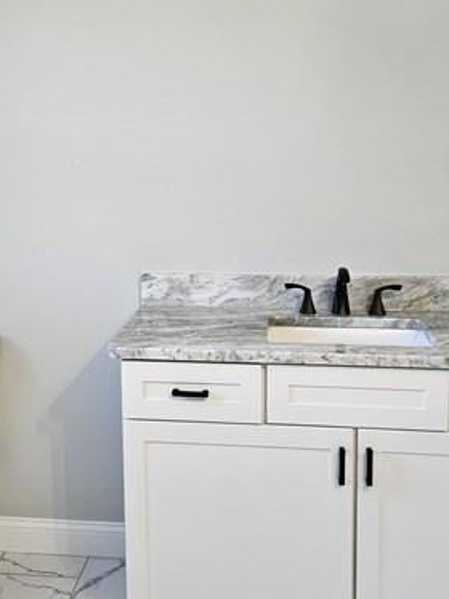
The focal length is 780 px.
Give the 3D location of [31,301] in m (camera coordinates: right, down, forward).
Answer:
(-0.64, 0.01, 2.55)

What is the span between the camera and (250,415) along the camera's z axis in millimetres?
2036

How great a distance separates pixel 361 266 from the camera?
2.45m

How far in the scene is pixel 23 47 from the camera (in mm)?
2396

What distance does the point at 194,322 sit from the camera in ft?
7.50

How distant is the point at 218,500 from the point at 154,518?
7.2 inches

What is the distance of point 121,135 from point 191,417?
36.9 inches

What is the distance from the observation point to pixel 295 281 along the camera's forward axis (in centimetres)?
246

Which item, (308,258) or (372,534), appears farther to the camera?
(308,258)

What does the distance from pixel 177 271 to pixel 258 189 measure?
37 cm

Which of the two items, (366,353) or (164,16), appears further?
(164,16)

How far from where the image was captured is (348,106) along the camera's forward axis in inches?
93.0

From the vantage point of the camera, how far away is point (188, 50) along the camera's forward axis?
93.2 inches

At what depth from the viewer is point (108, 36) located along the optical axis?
2.38 meters

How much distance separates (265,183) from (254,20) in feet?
1.62

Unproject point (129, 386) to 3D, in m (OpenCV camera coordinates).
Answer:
(-0.25, 0.23, 2.06)

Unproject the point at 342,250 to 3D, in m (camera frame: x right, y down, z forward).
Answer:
(0.36, -0.15, 2.45)

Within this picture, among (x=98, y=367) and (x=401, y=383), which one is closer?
(x=401, y=383)

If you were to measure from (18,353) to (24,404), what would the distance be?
7.1 inches

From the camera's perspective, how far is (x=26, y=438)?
265 centimetres

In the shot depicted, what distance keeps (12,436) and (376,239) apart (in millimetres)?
1373
